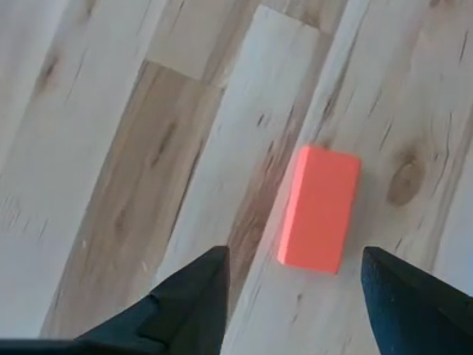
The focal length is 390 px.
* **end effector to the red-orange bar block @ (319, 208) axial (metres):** 0.082
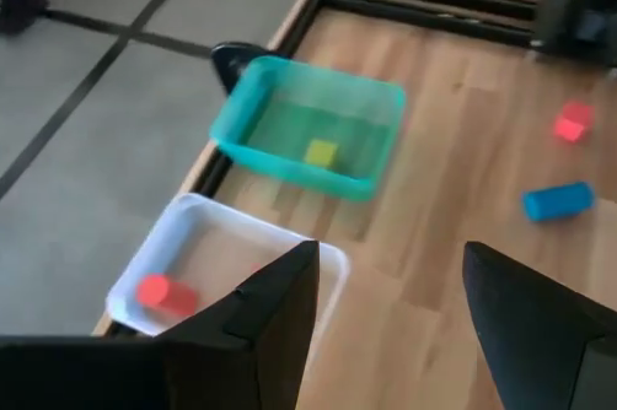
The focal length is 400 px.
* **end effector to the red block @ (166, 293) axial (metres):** 0.198
